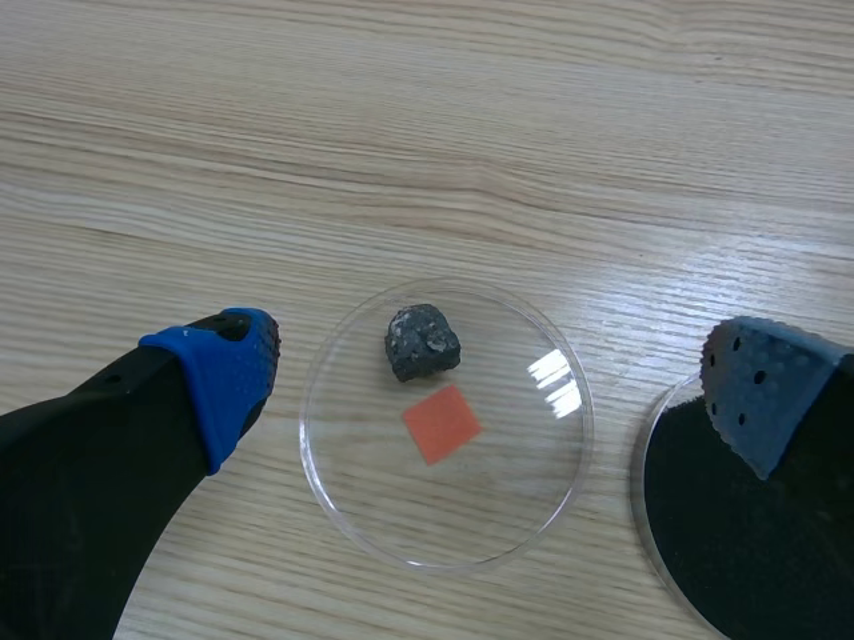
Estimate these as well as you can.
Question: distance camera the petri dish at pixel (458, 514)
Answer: 0.162m

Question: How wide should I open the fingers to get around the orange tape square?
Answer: 0.020m

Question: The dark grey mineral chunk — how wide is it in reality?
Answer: 0.022m

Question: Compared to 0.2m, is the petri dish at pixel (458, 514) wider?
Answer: no

